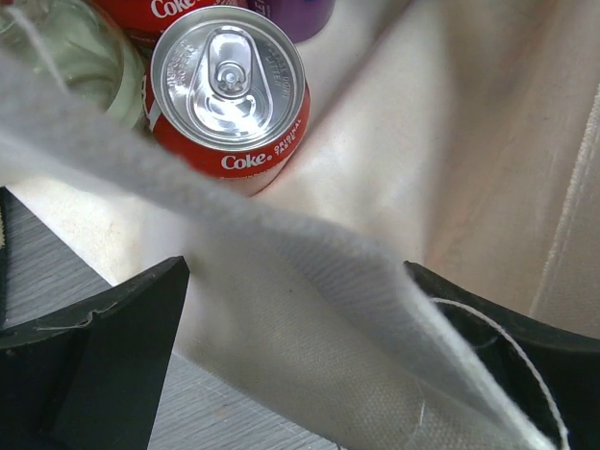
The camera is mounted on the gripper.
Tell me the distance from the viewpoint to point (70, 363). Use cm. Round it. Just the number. 7
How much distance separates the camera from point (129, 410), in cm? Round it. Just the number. 10
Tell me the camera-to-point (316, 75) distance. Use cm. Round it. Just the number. 25
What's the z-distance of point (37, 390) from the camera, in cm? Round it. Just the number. 6
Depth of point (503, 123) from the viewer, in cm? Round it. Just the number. 24
